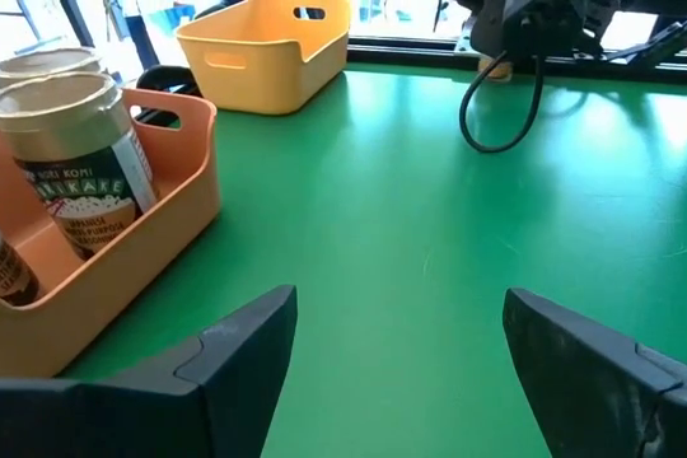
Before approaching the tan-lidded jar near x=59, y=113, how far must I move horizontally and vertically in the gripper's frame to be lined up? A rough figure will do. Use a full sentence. Move the gripper 0.15 m to the left and 0.04 m up.
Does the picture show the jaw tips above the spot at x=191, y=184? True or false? False.
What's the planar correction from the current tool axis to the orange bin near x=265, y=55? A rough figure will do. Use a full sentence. The gripper should go 0.11 m to the left and 0.08 m up.
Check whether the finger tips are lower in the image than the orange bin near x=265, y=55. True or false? True.
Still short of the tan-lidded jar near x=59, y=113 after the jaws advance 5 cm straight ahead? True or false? True.
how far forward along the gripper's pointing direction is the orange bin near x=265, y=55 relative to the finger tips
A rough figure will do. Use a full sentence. The fingertips would draw even with the orange bin near x=265, y=55 after a forward move of 0.33 m.
